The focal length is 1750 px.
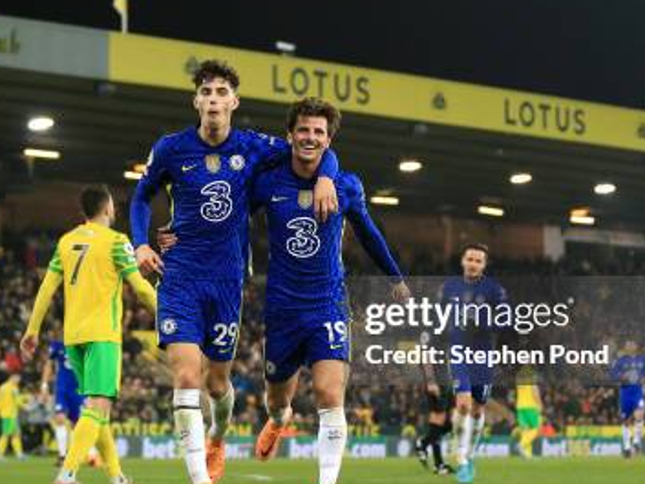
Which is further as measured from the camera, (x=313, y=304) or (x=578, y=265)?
(x=578, y=265)

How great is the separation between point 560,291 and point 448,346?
38889 millimetres

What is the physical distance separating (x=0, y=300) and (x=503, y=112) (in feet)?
44.1

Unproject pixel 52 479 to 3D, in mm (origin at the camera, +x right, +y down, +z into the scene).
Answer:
(-2898, 2548, 18740)

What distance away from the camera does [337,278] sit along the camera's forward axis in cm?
1046

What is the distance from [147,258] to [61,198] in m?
43.1

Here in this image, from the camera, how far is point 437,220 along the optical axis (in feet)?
202

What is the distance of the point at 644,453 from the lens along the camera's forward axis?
141 feet

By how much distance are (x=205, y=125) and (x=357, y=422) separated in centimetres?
3282

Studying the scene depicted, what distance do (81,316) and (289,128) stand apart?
382cm

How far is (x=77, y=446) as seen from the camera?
1289 cm

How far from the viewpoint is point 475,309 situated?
17.8 metres

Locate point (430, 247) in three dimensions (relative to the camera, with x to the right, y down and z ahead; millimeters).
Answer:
(3748, 188, 61280)

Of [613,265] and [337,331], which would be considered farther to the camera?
[613,265]

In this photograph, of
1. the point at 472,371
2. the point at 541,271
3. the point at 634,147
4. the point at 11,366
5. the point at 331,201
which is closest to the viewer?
the point at 331,201

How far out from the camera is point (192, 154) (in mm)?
10304

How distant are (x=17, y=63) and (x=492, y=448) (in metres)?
14.7

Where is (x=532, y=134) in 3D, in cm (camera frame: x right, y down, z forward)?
(528, -272, 4436)

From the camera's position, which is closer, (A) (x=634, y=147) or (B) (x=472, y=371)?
(B) (x=472, y=371)

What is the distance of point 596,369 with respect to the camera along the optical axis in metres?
50.8

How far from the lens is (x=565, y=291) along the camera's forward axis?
56.2 meters

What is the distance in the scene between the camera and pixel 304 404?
43.6 meters

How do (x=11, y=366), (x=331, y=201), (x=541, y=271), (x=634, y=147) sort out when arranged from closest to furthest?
1. (x=331, y=201)
2. (x=11, y=366)
3. (x=634, y=147)
4. (x=541, y=271)
